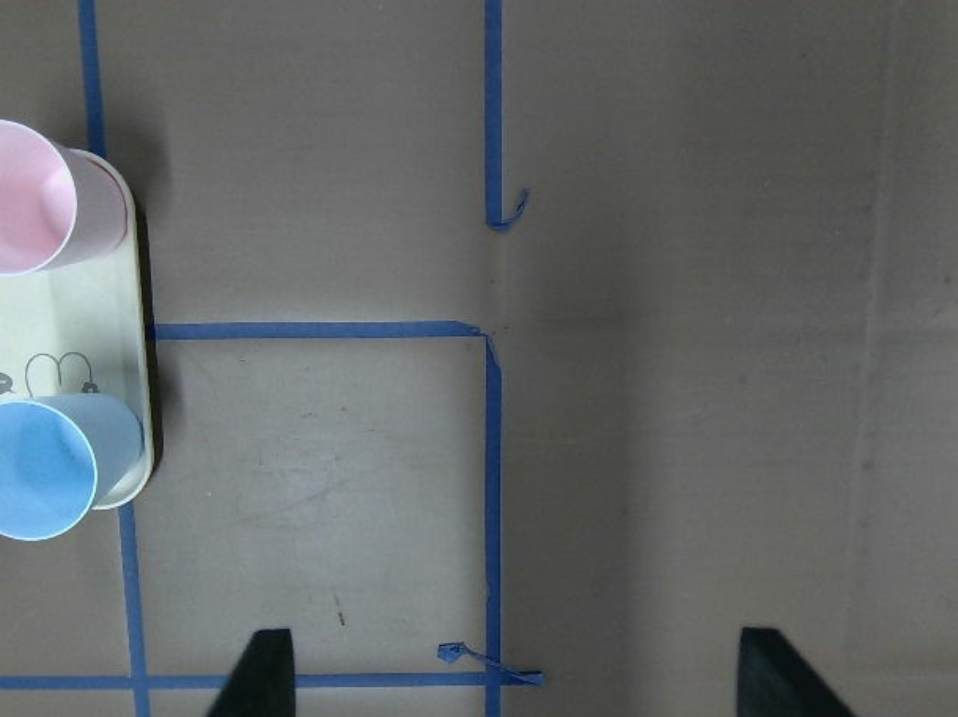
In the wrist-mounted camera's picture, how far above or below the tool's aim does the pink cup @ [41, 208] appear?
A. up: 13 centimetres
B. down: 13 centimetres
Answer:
A. up: 13 centimetres
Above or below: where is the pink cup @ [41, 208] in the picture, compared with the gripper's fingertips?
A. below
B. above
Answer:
B. above
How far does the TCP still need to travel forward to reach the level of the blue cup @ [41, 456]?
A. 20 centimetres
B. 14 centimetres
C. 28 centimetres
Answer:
C. 28 centimetres
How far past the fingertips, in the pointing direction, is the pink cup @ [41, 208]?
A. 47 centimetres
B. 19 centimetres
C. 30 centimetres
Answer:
C. 30 centimetres
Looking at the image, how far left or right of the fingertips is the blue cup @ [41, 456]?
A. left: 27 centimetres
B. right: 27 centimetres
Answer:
A. left: 27 centimetres
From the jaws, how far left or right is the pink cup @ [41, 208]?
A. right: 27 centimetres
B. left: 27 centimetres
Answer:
B. left: 27 centimetres
